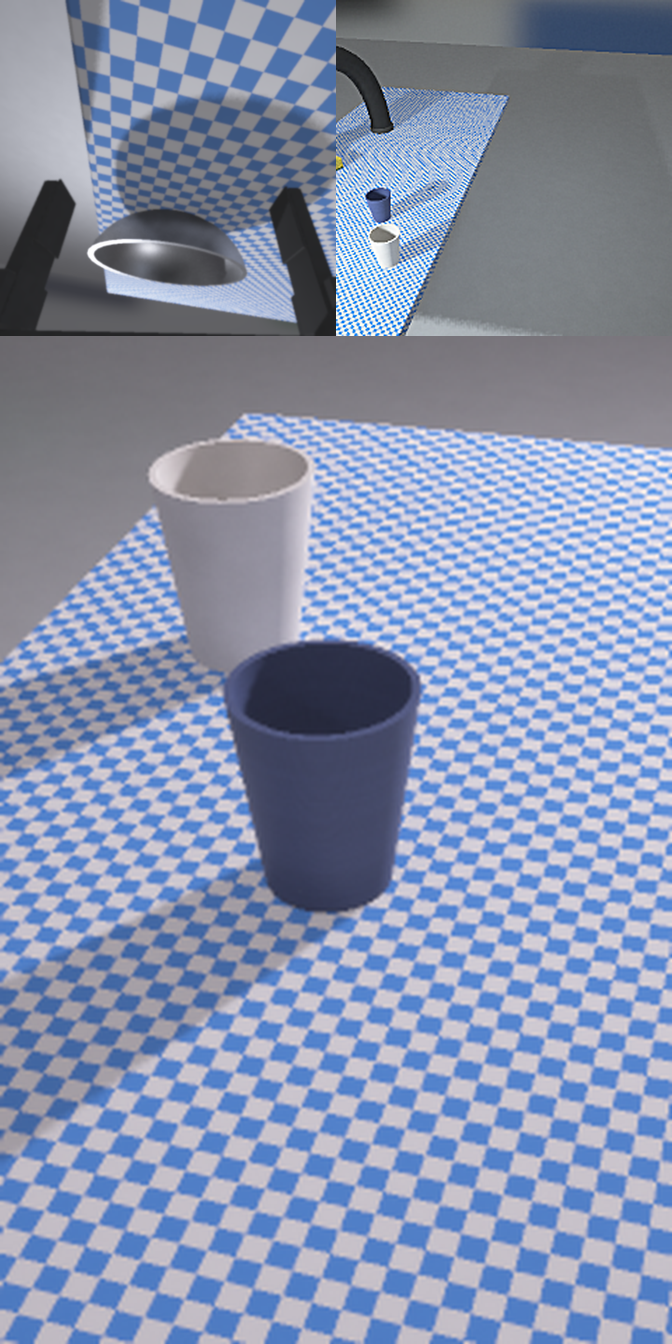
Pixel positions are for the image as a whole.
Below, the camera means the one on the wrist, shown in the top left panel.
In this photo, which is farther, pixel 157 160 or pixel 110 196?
pixel 110 196

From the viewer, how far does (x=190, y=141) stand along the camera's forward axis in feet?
0.345

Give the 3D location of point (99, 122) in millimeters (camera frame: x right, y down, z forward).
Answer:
(-29, -20, 104)

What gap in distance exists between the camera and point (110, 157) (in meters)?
0.123

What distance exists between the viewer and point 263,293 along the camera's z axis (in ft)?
1.111

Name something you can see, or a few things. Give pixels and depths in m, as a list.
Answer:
- bowl [169,257]: 0.205 m

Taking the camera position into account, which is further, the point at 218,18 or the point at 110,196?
the point at 110,196

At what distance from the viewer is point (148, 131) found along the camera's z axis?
104mm

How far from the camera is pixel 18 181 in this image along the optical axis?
1.594 meters

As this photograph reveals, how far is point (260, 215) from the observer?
0.495 ft

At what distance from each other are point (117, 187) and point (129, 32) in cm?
9.3

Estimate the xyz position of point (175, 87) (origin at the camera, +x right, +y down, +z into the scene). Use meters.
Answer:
(0.003, -0.029, 0.084)

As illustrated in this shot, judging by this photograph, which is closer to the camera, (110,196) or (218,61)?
(218,61)

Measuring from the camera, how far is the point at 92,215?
6.230 feet

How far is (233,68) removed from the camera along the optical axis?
7.5cm

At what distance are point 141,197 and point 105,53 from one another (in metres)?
0.094

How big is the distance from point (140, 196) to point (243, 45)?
107 mm

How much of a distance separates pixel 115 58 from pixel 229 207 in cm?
10.8
